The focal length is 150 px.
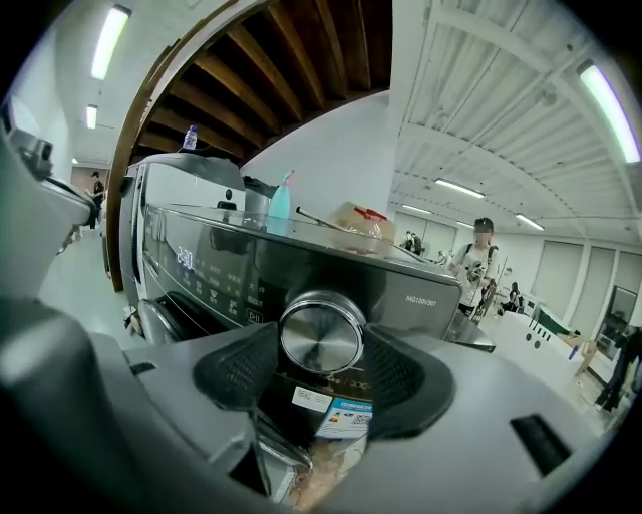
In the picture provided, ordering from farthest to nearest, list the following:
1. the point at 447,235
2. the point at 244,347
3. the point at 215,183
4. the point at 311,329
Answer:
the point at 447,235 → the point at 215,183 → the point at 311,329 → the point at 244,347

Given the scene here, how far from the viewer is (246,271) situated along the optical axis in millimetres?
122

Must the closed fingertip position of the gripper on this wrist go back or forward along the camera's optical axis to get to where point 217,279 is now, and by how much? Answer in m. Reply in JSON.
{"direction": "forward", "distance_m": 0.024}

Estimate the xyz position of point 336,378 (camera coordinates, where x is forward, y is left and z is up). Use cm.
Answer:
(11.3, -1.4, -11.4)

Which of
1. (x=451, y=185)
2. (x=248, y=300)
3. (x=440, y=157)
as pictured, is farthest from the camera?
(x=451, y=185)

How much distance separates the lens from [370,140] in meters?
1.40

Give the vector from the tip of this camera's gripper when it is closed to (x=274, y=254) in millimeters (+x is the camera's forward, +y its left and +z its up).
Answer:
(10, 30, 52)

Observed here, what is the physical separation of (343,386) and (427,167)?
4080 millimetres

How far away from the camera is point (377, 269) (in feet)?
0.34

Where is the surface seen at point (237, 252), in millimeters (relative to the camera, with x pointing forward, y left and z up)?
(124, 74, 0)

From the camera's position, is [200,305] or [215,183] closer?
[200,305]

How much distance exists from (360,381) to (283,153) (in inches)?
76.79

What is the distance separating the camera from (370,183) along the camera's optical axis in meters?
1.60

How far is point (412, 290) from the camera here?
9.9 cm

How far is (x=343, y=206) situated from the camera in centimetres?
158.3

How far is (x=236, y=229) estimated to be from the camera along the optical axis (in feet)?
0.41

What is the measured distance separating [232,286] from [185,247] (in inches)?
3.60

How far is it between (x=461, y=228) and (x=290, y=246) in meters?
8.46

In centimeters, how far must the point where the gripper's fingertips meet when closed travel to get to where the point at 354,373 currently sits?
6.3

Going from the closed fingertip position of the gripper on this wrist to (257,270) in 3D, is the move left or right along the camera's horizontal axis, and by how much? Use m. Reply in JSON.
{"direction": "left", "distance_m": 0.046}

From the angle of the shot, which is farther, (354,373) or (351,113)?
(351,113)

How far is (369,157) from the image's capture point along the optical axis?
1.47 meters

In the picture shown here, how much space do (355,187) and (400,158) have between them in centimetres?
226.3

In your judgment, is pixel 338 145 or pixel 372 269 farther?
pixel 338 145

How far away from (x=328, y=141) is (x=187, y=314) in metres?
1.84

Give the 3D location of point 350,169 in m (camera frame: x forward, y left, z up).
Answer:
(1.506, -0.317, 0.907)

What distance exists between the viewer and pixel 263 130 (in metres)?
1.36
